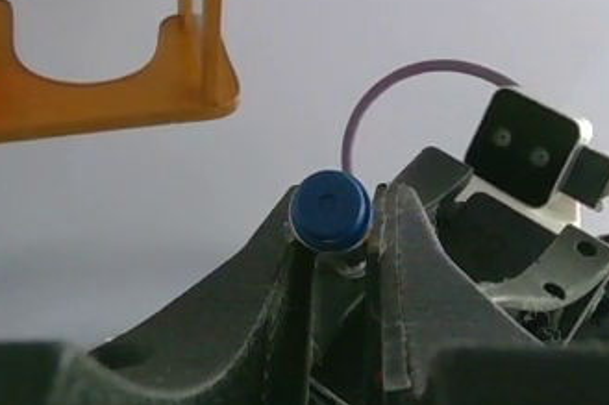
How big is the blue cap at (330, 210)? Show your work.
True span ≈ 1.2 cm
Edges: (291, 210), (371, 210)
Span in the image = 371 - 291 = 80 px
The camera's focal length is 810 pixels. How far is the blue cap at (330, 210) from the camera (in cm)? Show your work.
Distance = focal length · true span / span in the image = 810 · 1.2 / 80 = 12.2 cm
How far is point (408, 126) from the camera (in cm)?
88.6
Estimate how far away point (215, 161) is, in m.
0.806
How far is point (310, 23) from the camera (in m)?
0.767
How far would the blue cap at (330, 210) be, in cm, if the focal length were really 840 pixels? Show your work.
Distance = focal length · true span / span in the image = 840 · 1.2 / 80 = 12.6 cm
